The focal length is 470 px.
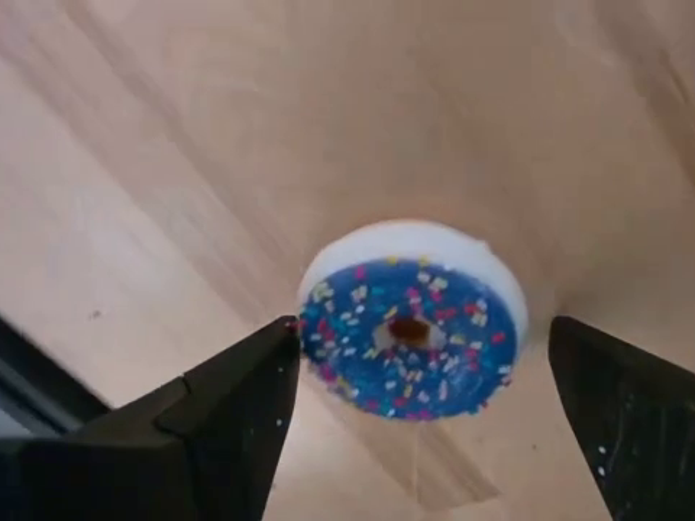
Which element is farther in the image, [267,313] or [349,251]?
[267,313]

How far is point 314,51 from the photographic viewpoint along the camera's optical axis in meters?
0.086

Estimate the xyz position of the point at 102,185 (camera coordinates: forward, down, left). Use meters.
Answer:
(0.110, -0.017, 0.055)

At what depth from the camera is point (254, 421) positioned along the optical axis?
7.7 cm

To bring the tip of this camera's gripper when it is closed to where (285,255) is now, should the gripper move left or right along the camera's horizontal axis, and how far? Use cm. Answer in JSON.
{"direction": "left", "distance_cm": 3.5}

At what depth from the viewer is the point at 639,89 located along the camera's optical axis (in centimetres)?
7.7

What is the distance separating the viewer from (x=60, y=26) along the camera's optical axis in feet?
0.307

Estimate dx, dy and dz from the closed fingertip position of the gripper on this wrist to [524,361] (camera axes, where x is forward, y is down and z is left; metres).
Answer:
(0.004, 0.006, -0.023)

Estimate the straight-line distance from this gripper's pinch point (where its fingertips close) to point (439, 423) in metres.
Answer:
0.035

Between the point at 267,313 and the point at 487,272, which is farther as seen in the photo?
the point at 267,313

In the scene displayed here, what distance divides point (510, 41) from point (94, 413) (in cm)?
15.9

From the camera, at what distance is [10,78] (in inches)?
3.99

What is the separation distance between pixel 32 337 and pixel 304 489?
94 mm

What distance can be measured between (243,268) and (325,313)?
0.085ft

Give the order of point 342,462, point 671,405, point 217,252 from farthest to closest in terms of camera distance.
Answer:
point 342,462
point 217,252
point 671,405

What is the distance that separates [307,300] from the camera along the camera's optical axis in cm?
10.3

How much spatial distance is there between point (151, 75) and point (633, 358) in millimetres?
105

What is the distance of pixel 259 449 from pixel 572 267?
0.072 meters

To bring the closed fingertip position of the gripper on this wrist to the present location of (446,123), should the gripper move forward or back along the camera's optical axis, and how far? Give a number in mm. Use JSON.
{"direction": "back", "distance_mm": 21}

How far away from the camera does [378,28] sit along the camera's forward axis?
81 mm

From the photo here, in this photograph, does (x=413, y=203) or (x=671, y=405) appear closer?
(x=671, y=405)

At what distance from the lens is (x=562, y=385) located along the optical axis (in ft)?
0.328

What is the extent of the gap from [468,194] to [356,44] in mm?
35

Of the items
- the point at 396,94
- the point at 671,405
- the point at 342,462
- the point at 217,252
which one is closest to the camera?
the point at 671,405

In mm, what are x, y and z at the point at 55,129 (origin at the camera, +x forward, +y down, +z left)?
(105, -28, 62)

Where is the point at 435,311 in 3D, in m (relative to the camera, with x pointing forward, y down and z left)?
(0.095, 0.011, -0.018)

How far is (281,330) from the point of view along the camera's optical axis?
96mm
